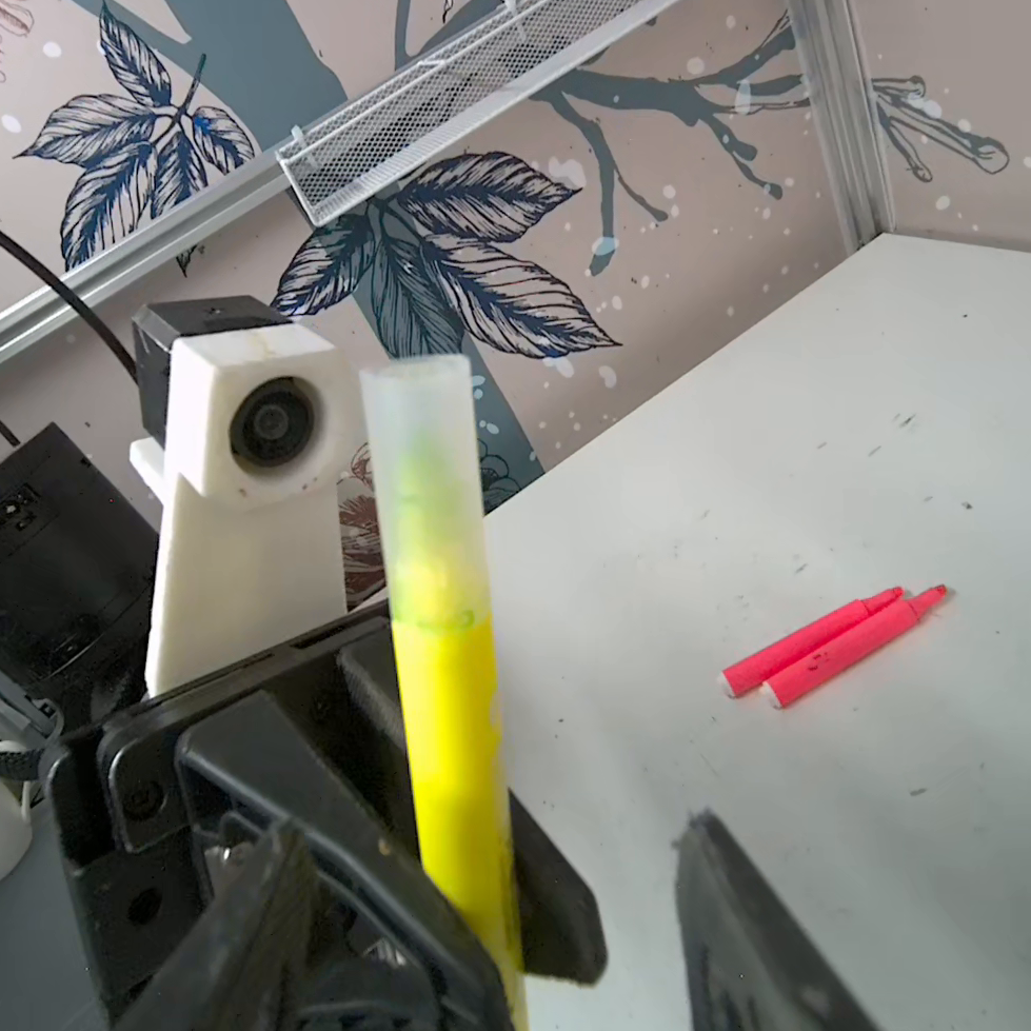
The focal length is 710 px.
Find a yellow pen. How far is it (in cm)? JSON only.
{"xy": [417, 394], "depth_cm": 9.2}
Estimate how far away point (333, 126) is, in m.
0.573
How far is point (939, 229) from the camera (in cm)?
74.9
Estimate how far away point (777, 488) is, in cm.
55.9
